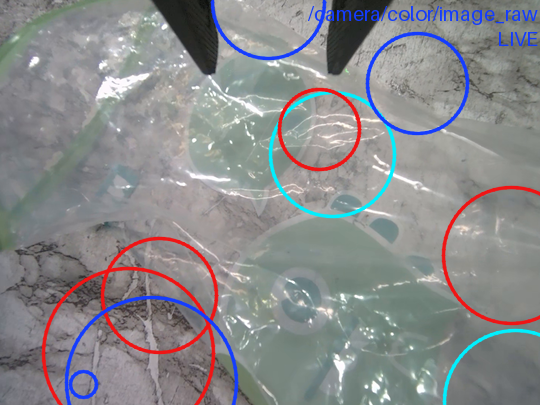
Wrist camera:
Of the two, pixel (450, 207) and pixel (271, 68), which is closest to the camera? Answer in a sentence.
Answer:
Of the two, pixel (450, 207) and pixel (271, 68), the one nearest the camera is pixel (450, 207).
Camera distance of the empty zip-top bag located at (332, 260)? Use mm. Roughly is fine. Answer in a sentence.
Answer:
The empty zip-top bag located at (332, 260) lies at roughly 186 millimeters from the camera.
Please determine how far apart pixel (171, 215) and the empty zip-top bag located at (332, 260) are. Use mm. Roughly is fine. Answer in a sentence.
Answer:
distance from pixel (171, 215) to the empty zip-top bag located at (332, 260) is roughly 130 millimeters
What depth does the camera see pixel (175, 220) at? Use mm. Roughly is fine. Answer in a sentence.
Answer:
The camera depth at pixel (175, 220) is 205 millimeters.
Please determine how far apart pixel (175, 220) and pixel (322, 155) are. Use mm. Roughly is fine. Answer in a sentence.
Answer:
Pixel (175, 220) and pixel (322, 155) sit about 126 millimeters from each other.
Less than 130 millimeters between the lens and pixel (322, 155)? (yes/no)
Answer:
no
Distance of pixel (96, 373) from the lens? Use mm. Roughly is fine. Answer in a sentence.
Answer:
From the viewpoint of this photo, pixel (96, 373) is 198 millimeters away.
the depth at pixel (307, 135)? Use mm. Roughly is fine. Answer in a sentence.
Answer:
Pixel (307, 135) sits 201 millimeters from the camera.
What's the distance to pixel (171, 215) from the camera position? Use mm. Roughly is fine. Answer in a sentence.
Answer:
The camera sees pixel (171, 215) at a depth of 206 millimeters.
